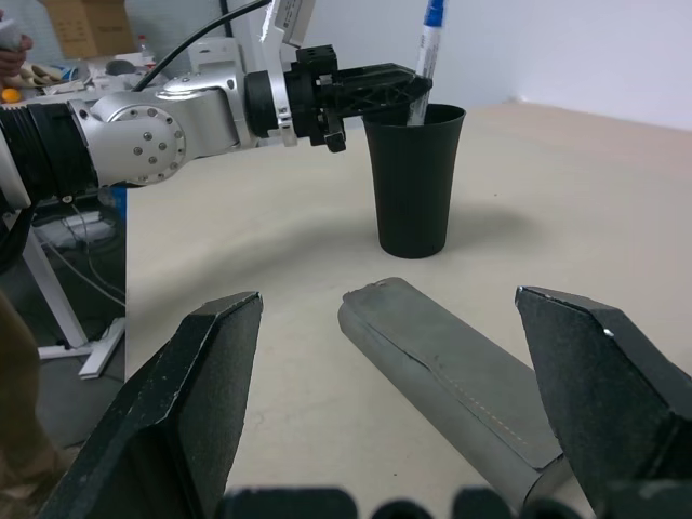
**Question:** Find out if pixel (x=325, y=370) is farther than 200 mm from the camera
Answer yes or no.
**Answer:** yes

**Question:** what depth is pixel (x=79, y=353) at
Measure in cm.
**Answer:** 116.0 cm, roughly.

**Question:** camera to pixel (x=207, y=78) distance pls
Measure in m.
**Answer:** The depth is 0.292 m.

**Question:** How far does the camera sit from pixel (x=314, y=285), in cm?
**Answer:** Pixel (x=314, y=285) sits about 31.2 cm away.

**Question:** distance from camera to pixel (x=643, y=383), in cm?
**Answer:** That's 6.2 cm.

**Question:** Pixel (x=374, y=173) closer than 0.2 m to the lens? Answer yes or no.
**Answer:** no

